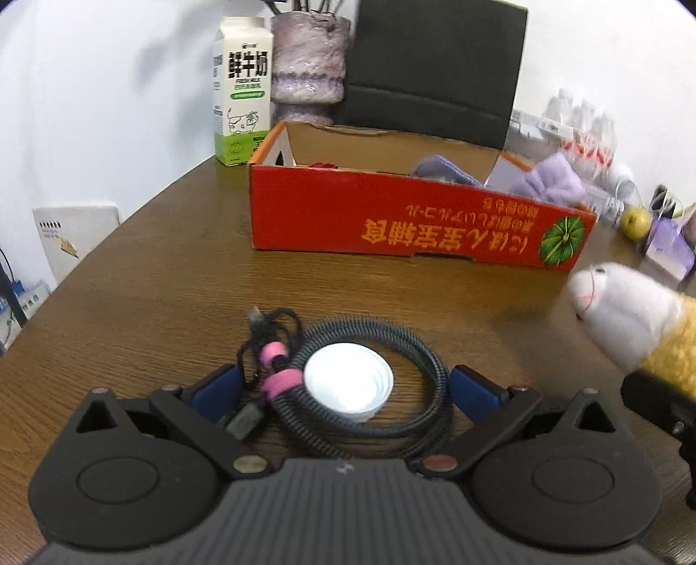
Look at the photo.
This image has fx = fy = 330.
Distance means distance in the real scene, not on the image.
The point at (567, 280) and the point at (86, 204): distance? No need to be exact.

1.02 m.

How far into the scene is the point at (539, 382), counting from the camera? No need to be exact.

0.17 m.

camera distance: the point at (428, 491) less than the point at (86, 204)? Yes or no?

Yes.

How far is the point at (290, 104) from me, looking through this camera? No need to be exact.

0.42 m.

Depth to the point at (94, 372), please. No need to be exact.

0.14 m.

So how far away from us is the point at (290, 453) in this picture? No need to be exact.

0.13 m.

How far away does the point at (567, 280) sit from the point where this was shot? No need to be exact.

0.28 m.

